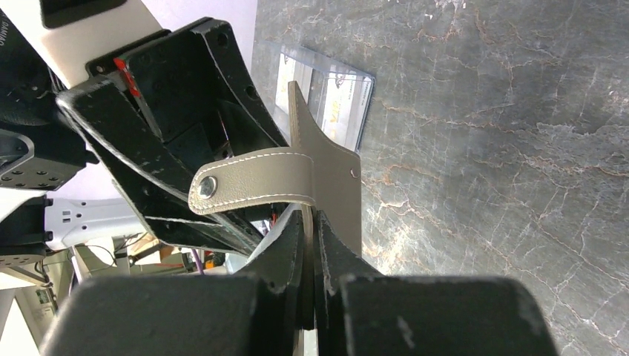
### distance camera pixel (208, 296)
3.2 centimetres

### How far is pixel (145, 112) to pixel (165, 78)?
2.0 centimetres

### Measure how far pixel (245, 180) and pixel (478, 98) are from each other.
19.2 centimetres

